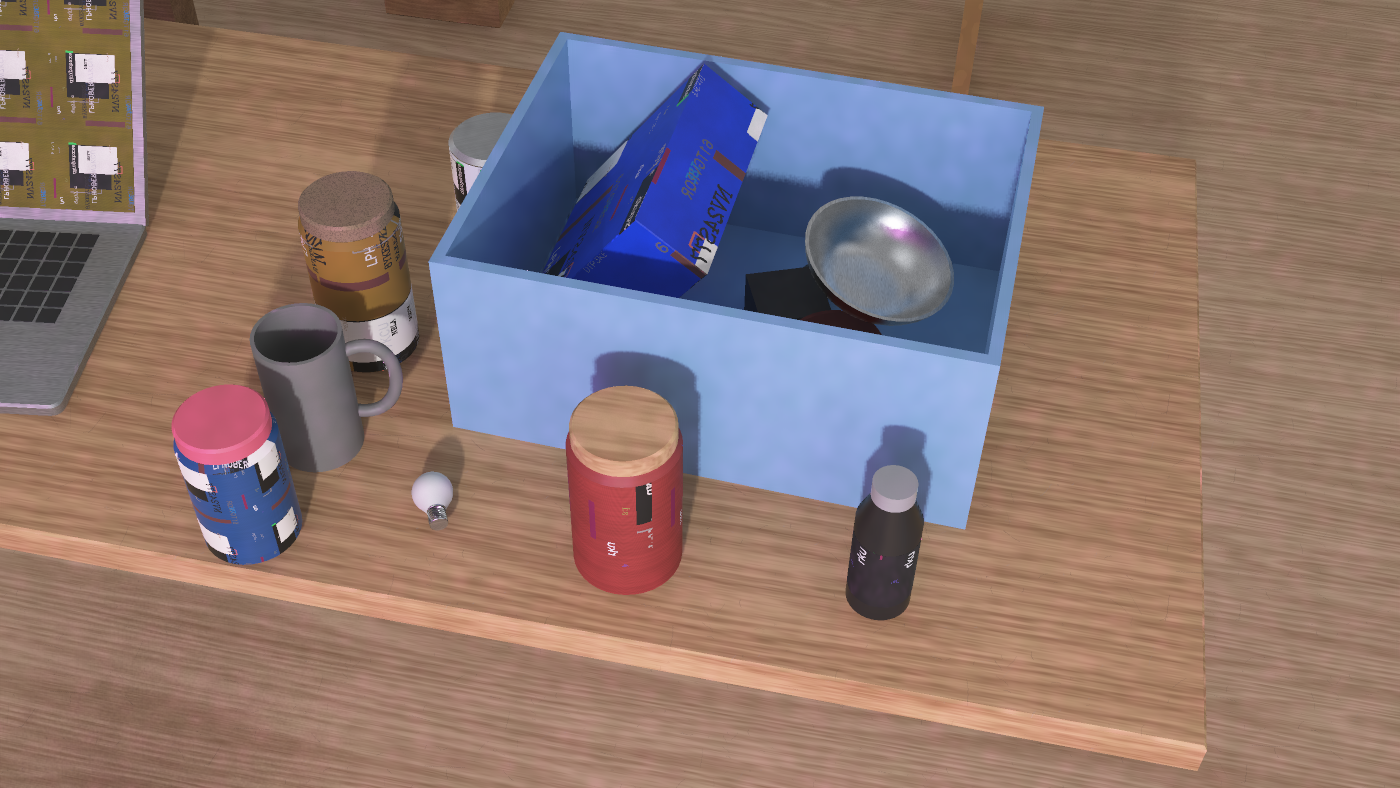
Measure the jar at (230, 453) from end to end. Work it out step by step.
True span ≈ 13.2 cm
Endpoints: (209, 387), (266, 560)
Span in the image = √((266 - 209)² + (560 - 387)²) = 182 px
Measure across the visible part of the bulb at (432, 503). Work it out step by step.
True span ≈ 4.1 cm
Endpoints: (432, 472), (432, 528)
Span in the image = 528 - 472 = 56 px
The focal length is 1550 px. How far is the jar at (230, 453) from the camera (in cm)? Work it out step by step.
Distance = focal length · true span / span in the image = 1550 · 13.2 / 182 = 112.4 cm
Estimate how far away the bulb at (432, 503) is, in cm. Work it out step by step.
Distance = focal length · true span / span in the image = 1550 · 4.1 / 56 = 113.5 cm
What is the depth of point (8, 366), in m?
1.231
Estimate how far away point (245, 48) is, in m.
1.565
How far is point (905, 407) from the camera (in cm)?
106.9
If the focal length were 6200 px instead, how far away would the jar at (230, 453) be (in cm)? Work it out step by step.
Distance = focal length · true span / span in the image = 6200 · 13.2 / 182 = 449.7 cm
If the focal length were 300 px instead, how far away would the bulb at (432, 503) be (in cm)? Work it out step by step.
Distance = focal length · true span / span in the image = 300 · 4.1 / 56 = 22.0 cm
